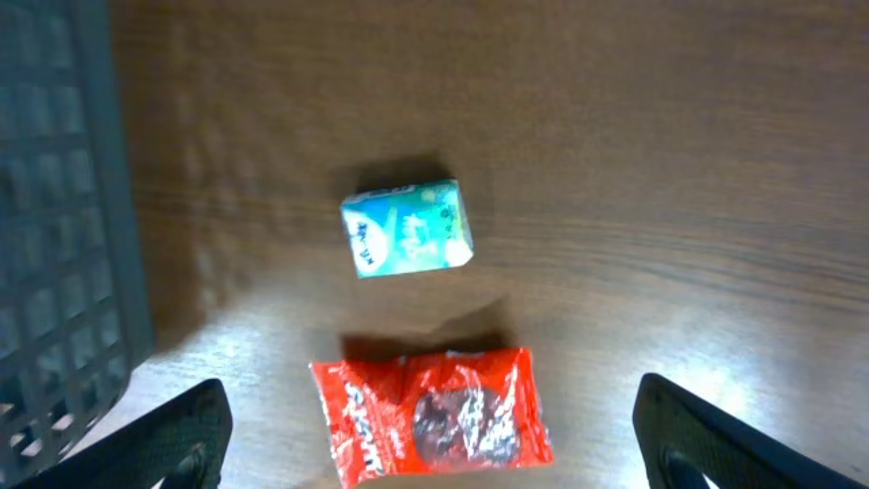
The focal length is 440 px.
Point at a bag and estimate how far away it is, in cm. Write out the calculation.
Location: (432, 413)
Edges: (329, 426), (538, 401)
Apparent size = sqrt((538 - 329)^2 + (426 - 401)^2) = 210 px
Physical size: about 16.1 cm
Depth = focal length * physical size / apparent size = 440 * 16.1 / 210 = 33.7 cm
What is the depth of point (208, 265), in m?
0.336
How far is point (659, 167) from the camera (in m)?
0.268
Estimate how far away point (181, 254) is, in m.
0.336
